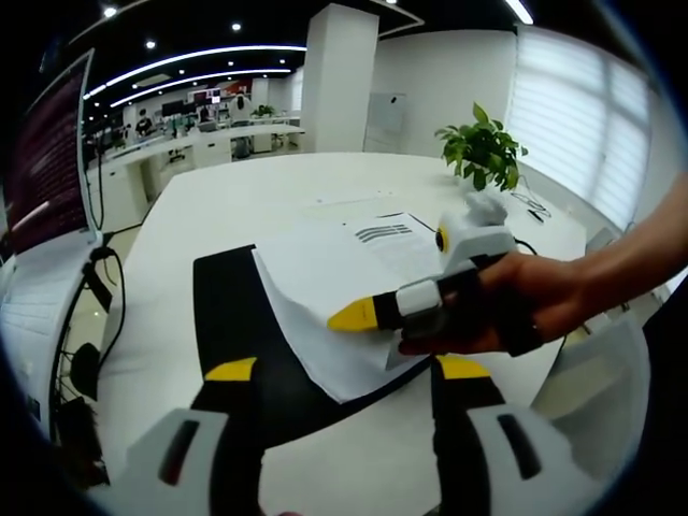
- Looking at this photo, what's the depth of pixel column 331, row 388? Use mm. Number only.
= 202
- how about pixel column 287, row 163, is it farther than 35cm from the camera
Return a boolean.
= true
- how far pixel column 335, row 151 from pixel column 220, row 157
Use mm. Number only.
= 1538
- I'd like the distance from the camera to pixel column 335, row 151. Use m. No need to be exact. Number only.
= 2.81
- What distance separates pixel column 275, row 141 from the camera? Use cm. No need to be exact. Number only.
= 470
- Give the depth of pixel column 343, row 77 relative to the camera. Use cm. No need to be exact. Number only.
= 215
